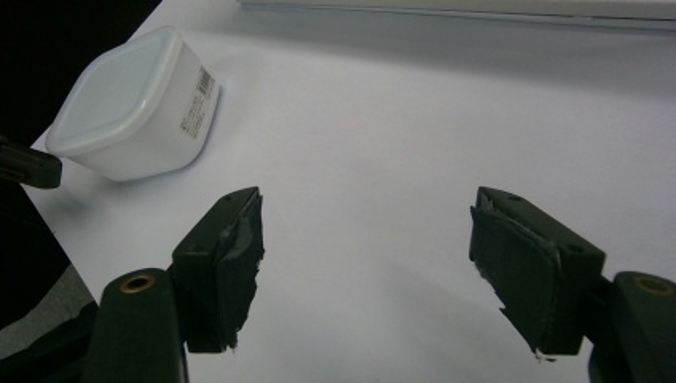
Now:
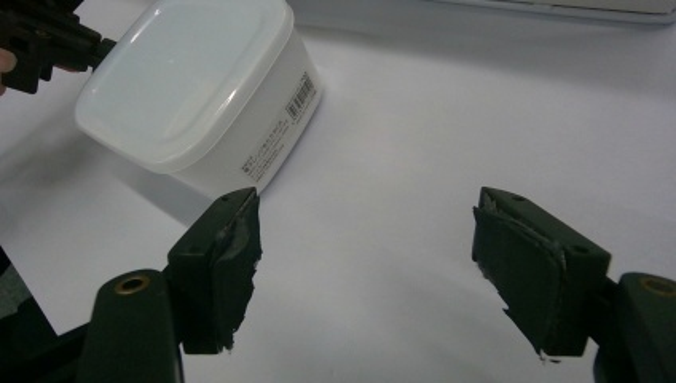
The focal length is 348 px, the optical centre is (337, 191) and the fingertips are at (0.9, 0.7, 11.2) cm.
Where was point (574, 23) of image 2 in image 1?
[618, 32]
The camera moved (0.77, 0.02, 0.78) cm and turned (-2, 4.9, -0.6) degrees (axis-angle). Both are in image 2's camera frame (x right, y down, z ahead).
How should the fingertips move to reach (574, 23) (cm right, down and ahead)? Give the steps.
Same point in image 1: (618, 32)
Lens distortion: small
Corrected for the turn = (618, 32) rotated by (2, -4.9, 0.6) degrees = (577, 30)
Shift in y = 30 - 23 = 7 px, too small to triangulate
Depth by eye ≈ 18.6 cm
Right of the camera ≈ 12.8 cm
Down from the camera ≈ -9.1 cm
Offset = (right, down, depth) - fingertips = (12.8, -9.1, 18.6) - (0.9, 0.7, 11.2) = (11.9, -9.8, 7.4) cm
If I closed now, would that point be between the fingertips? no
